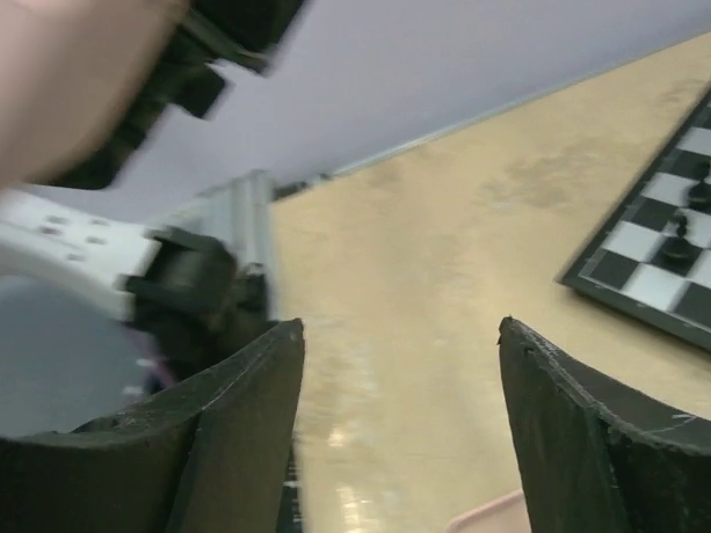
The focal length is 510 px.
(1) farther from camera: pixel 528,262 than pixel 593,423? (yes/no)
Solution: yes
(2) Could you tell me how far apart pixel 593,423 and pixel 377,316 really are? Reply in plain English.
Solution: The straight-line distance between pixel 593,423 and pixel 377,316 is 40.6 centimetres.
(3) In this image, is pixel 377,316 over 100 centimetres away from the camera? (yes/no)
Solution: no
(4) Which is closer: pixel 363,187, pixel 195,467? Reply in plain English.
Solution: Between pixel 195,467 and pixel 363,187, the nearer to the camera turns out to be pixel 195,467.
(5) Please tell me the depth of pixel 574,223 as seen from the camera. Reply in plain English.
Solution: In camera coordinates, pixel 574,223 has a depth of 46.7 centimetres.
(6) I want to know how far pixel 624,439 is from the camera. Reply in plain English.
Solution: Pixel 624,439 is at a depth of 6.6 centimetres.
